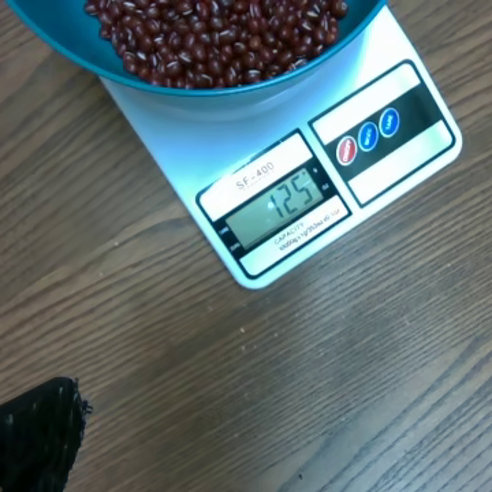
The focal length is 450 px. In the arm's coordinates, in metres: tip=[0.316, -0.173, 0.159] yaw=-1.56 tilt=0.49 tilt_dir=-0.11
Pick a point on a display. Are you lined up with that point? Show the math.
Display: at (284, 202)
Spot straight below the gripper: (280, 312)
Error right in the picture: about 0.001 m
Error up in the picture: about 0.063 m
Picture right, in the arm's axes = (cos(yaw), sin(yaw)) = (cos(-1.56), sin(-1.56)) = (0.011, -1.000)
Picture up, in the arm's axes = (-sin(yaw), cos(yaw)) = (1.000, 0.011)
Move = error right * picture right + error up * picture up = 0.001 * (0.011, -1.000) + 0.063 * (1.000, 0.011) = (0.063, 0.000) m
Target = tip + move = (0.316, -0.173) + (0.063, 0.000) = (0.379, -0.173) m
Distance to move = sqrt(0.063^2 + 0.000^2) = 0.063 m
Lined up (within 0.02 m)? 0.063 >= 0.02, so no
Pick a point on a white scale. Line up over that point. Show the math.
White scale: at (284, 168)
Spot straight below the gripper: (280, 312)
Error right in the picture: about 0.001 m
Error up in the picture: about 0.081 m
Picture right, in the arm's axes = (cos(yaw), sin(yaw)) = (cos(-1.56), sin(-1.56)) = (0.011, -1.000)
Picture up, in the arm's axes = (-sin(yaw), cos(yaw)) = (1.000, 0.011)
Move = error right * picture right + error up * picture up = 0.001 * (0.011, -1.000) + 0.081 * (1.000, 0.011) = (0.081, 0.000) m
Target = tip + move = (0.316, -0.173) + (0.081, 0.000) = (0.397, -0.173) m
Distance to move = sqrt(0.081^2 + 0.000^2) = 0.081 m
Already lined up (within 0.02 m)? 0.081 >= 0.02, so no
